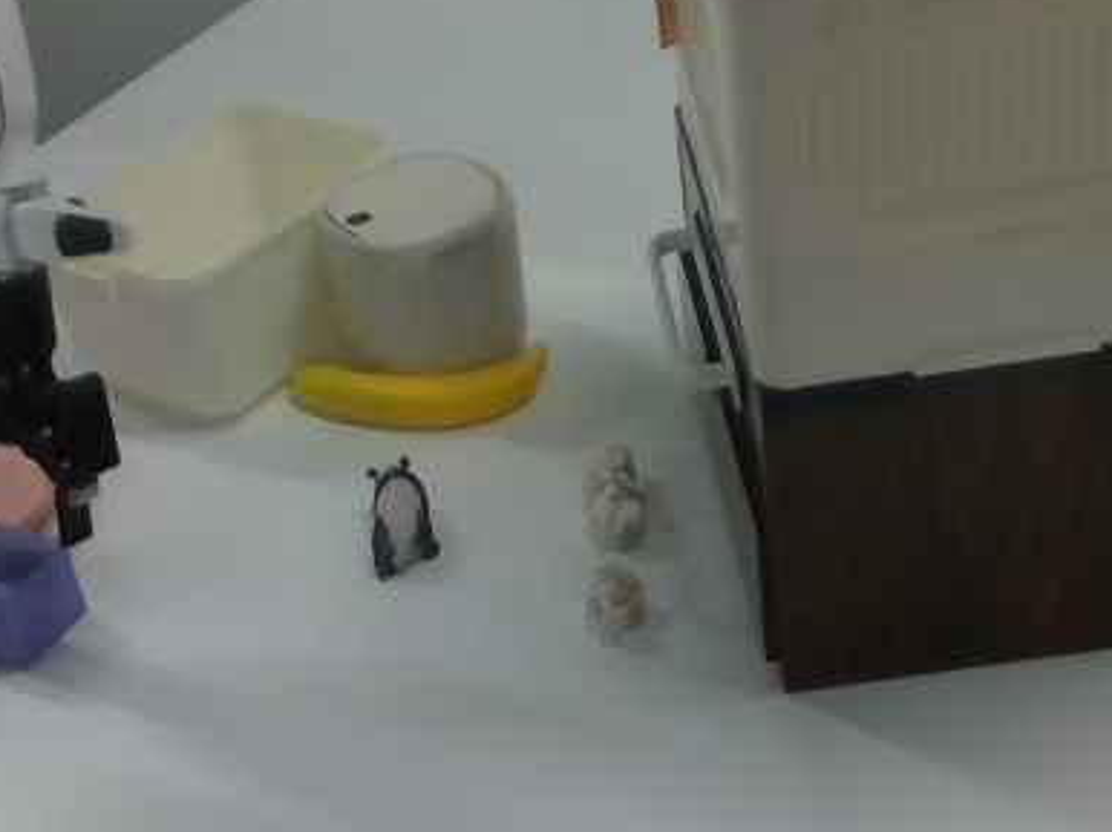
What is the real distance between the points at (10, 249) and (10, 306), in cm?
3.5
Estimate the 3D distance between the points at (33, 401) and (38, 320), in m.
0.047
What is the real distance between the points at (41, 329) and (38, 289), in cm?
2.4
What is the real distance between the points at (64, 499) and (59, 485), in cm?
1.2
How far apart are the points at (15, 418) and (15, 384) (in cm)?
2.0
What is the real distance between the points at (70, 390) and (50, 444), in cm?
4.5
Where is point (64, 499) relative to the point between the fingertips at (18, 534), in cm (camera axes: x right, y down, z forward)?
3.8, -2.4, -3.7
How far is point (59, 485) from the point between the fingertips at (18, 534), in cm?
6.7
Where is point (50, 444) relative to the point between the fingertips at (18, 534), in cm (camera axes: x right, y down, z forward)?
3.0, -5.7, -4.0
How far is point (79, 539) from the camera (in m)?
1.049
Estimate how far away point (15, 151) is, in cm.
99.8
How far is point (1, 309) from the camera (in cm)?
100.6
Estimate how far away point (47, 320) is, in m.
1.036
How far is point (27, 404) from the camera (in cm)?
102.7
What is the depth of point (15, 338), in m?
1.014
